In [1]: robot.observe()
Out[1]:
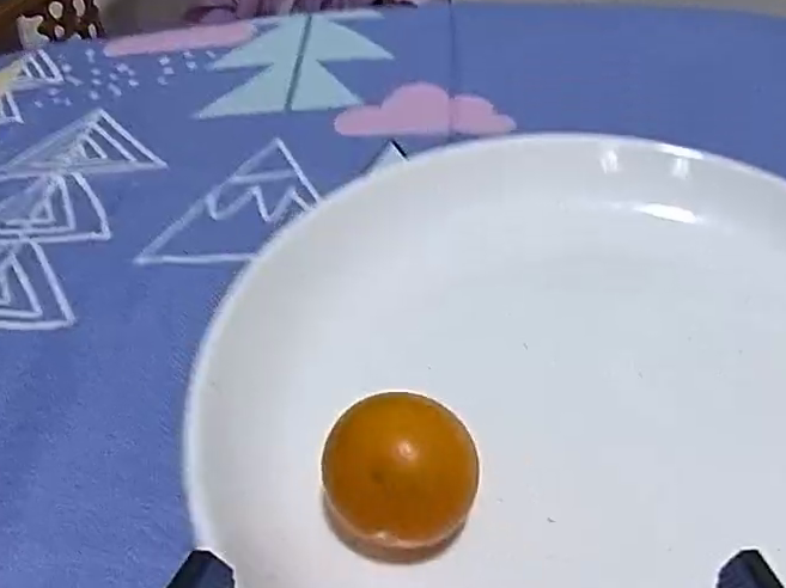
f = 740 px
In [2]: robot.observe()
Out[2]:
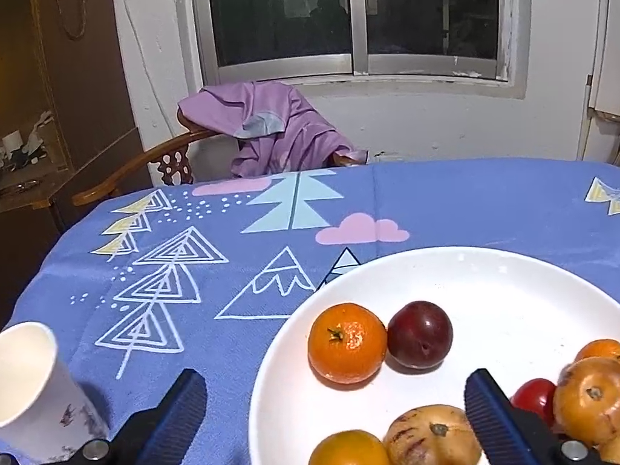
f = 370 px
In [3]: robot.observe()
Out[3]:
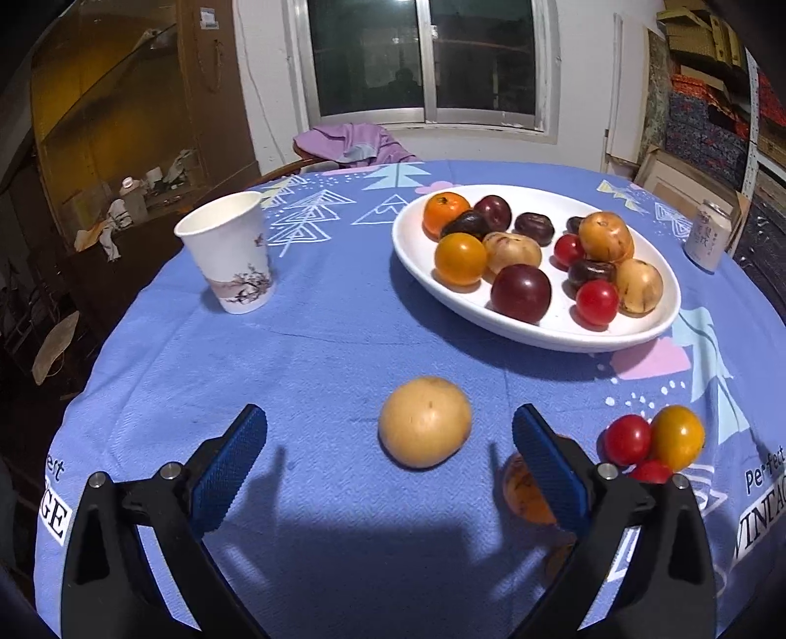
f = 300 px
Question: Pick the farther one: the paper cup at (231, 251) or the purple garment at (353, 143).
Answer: The purple garment

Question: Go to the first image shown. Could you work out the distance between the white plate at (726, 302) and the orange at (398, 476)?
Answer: Roughly 0.154 meters

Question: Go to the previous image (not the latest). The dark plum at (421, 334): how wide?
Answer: Roughly 0.039 meters

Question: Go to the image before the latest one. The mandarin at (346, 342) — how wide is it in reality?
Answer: Roughly 0.045 meters

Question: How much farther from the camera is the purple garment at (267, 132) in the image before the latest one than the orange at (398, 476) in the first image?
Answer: 0.716 meters

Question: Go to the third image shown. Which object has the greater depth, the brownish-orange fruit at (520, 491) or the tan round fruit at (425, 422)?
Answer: The tan round fruit

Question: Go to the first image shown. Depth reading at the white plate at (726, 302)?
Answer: Roughly 0.259 meters

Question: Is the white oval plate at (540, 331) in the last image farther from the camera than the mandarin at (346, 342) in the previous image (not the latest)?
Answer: No

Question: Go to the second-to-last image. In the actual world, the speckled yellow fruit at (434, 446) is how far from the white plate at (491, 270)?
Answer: Roughly 0.158 meters

